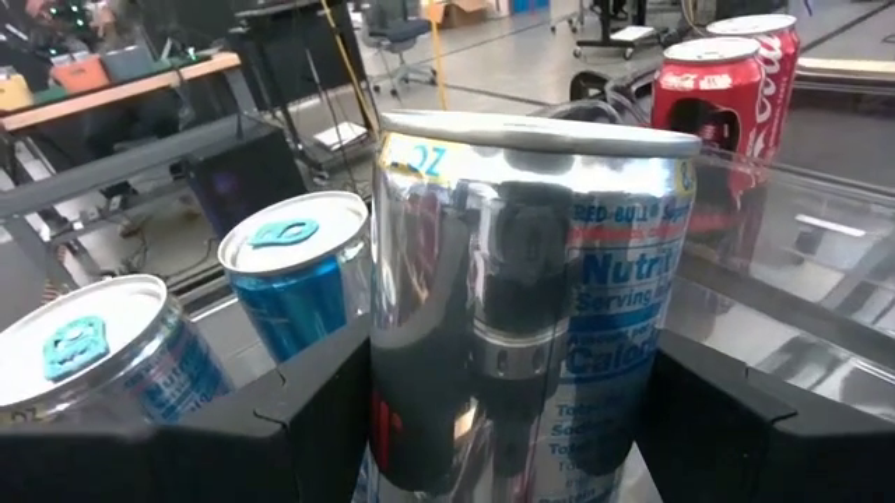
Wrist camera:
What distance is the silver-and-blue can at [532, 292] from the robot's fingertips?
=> roughly 1.8 inches
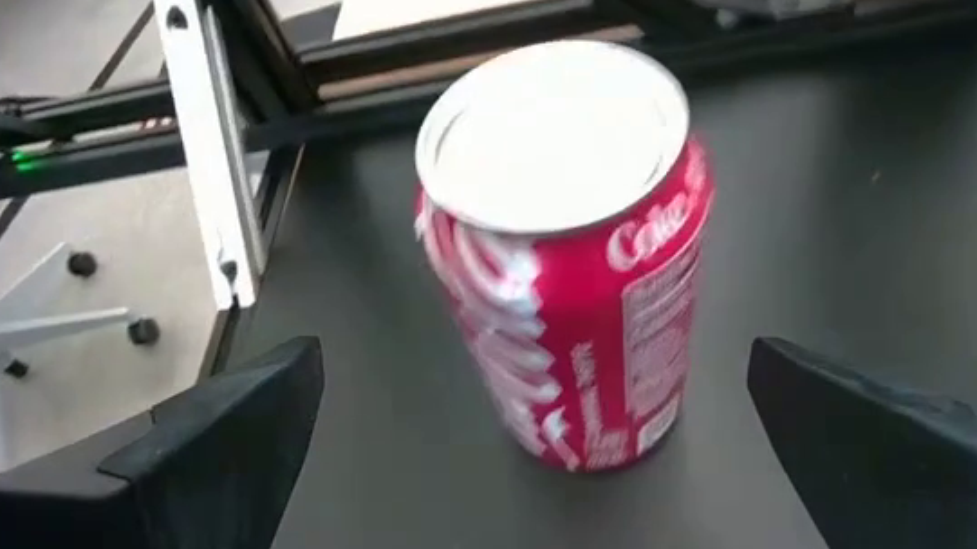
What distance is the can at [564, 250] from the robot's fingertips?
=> roughly 0.8 inches
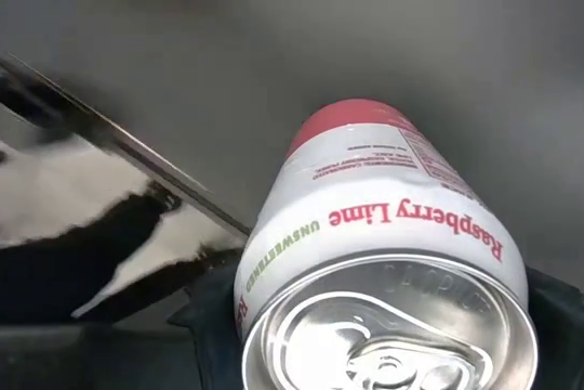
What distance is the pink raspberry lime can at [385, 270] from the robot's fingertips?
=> roughly 1.8 inches
